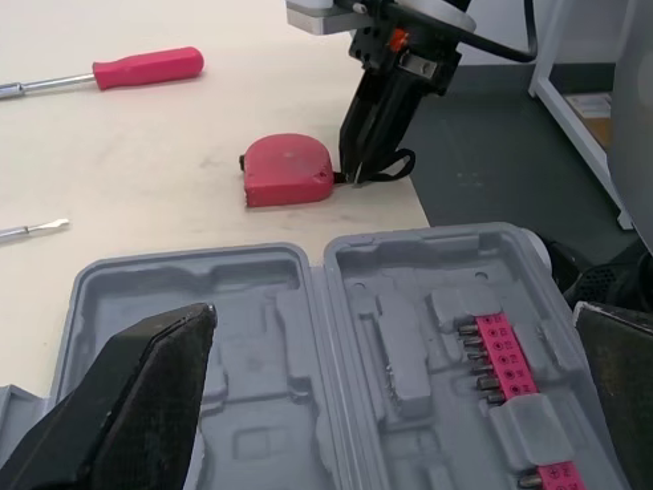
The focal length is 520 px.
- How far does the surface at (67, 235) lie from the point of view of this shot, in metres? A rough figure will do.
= 0.32
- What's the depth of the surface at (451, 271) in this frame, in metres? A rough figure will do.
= 0.29
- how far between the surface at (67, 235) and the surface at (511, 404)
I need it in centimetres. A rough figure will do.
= 27
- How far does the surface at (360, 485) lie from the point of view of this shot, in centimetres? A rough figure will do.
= 20
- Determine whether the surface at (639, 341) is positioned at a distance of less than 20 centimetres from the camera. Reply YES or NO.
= YES
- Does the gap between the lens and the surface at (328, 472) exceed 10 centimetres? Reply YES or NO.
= YES
